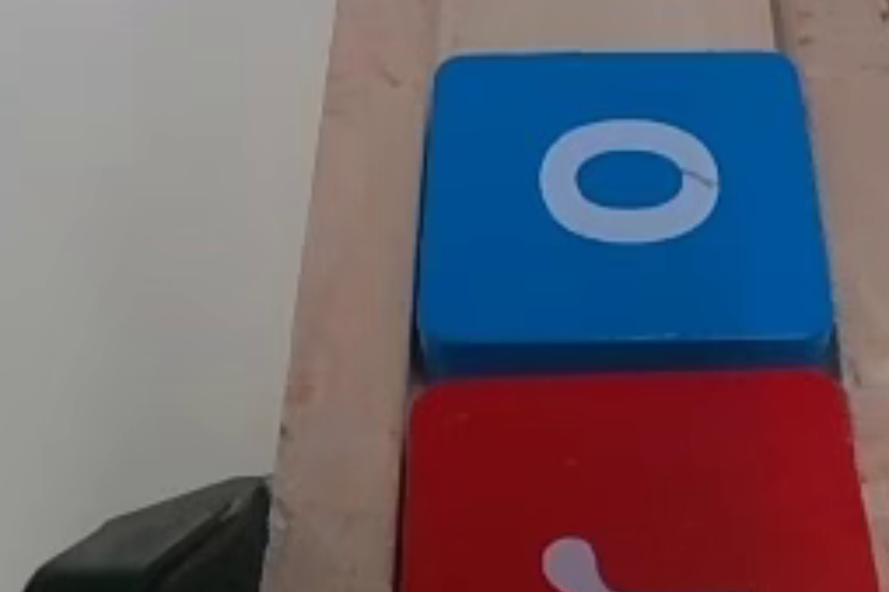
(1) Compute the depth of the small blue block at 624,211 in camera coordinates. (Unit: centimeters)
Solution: 10.9 centimeters.
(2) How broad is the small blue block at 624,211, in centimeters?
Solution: 3.1 centimeters.
